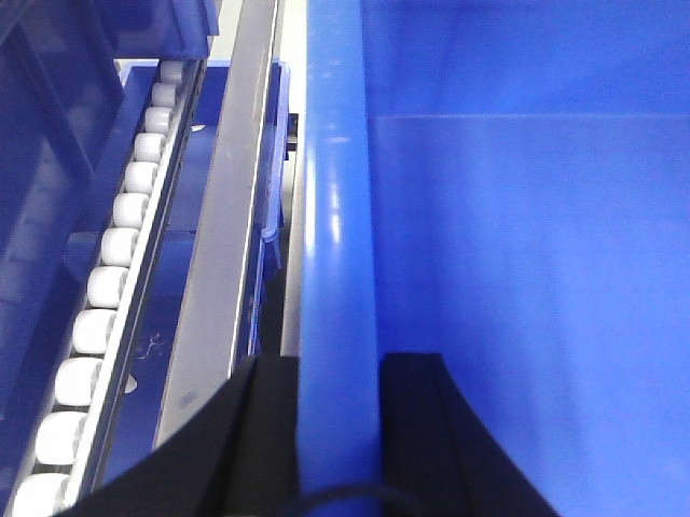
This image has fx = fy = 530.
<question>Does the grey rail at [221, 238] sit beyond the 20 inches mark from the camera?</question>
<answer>no</answer>
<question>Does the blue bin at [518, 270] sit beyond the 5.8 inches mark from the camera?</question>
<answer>yes</answer>
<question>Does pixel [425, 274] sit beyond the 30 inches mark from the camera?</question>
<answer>no</answer>
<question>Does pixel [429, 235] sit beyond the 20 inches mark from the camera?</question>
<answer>no</answer>
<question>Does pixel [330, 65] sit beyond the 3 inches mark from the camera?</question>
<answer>yes</answer>
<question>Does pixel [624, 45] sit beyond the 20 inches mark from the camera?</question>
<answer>no</answer>
